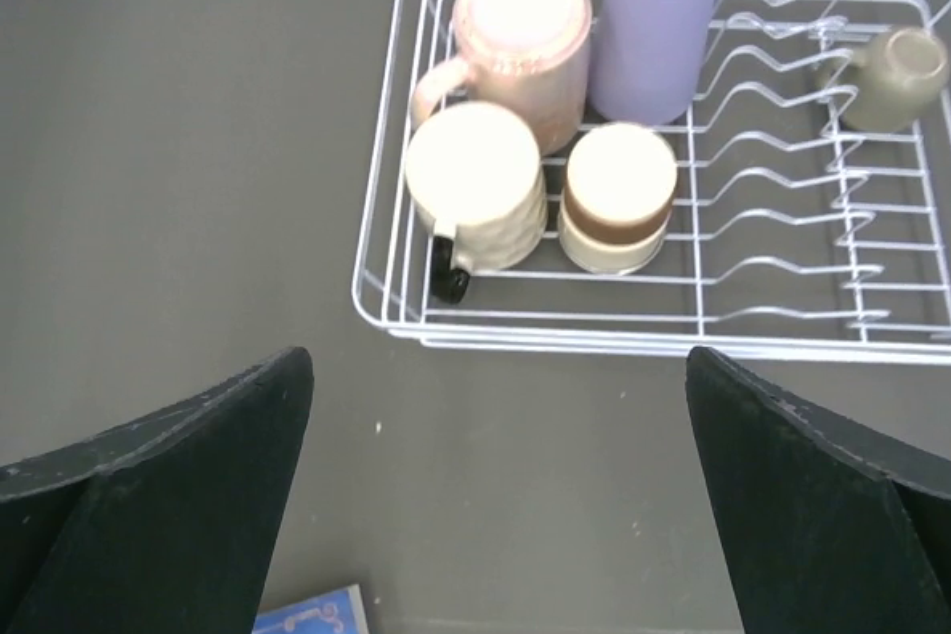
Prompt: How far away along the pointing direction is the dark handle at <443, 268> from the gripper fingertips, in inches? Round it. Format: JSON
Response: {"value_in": 7}

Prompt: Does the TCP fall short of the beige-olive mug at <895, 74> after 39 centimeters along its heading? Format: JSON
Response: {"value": false}

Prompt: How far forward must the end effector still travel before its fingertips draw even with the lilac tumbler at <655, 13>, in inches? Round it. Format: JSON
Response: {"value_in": 11}

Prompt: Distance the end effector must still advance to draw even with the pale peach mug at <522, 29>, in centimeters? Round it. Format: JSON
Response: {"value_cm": 27}

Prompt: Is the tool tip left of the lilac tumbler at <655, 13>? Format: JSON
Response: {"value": true}

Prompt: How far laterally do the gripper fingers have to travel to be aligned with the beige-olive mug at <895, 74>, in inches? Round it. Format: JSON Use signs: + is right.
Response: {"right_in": 10}

